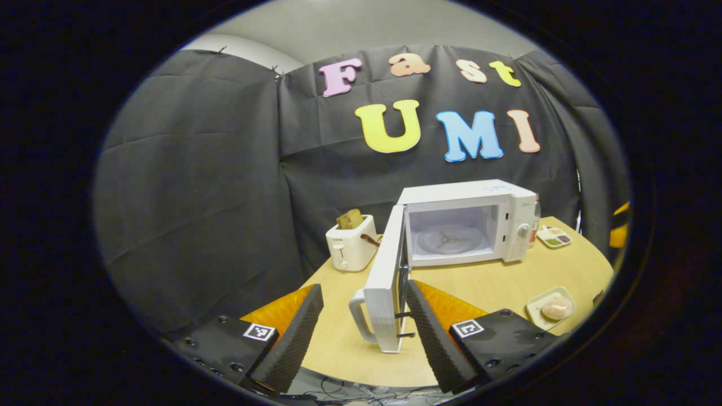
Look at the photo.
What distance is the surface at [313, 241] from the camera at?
109.8 cm

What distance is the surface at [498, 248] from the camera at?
44.6 cm

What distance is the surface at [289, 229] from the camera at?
99.5 cm

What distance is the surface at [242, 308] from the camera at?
63.3 cm

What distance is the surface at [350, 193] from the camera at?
96.3 cm

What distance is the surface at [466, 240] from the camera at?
58.3 cm

